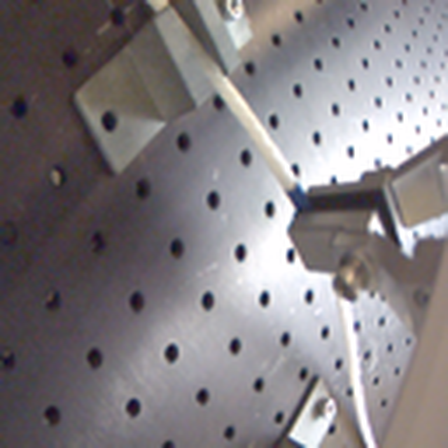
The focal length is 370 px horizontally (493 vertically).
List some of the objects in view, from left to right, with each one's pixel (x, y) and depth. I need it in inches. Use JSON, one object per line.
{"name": "gray metal bracket", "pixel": [159, 78], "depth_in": 5.0}
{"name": "gray metal bracket", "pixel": [316, 411], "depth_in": 7.9}

